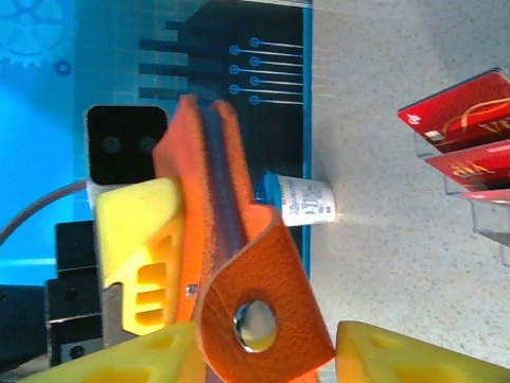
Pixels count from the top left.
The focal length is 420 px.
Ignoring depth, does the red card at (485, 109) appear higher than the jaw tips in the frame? Yes.
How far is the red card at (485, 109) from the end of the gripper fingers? Approximately 18.6 centimeters.
